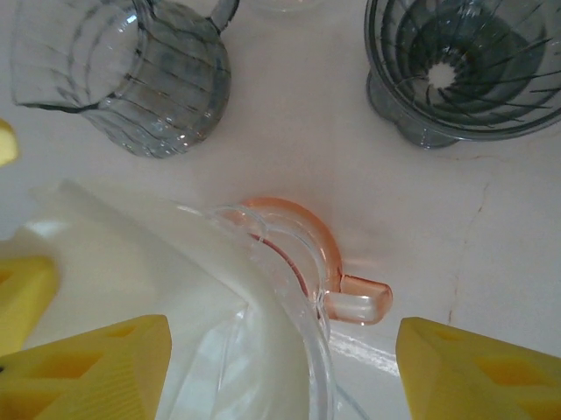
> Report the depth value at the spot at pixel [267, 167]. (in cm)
25.3 cm
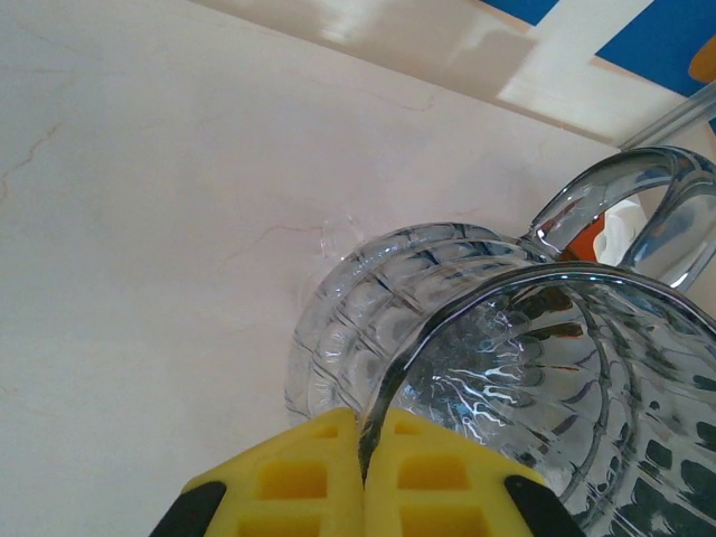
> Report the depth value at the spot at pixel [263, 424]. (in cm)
37.2 cm
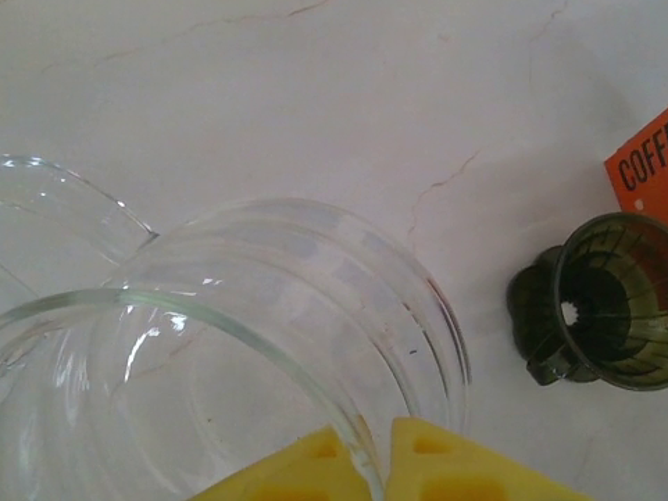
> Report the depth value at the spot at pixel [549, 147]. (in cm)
41.5 cm
